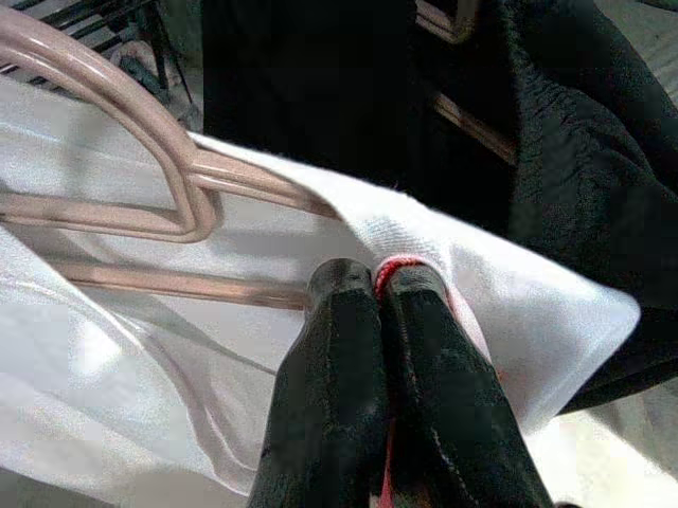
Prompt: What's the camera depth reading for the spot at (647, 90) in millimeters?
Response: 124

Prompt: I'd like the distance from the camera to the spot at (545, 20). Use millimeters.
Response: 124

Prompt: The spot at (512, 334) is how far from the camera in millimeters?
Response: 118

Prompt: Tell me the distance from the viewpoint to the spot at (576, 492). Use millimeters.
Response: 633

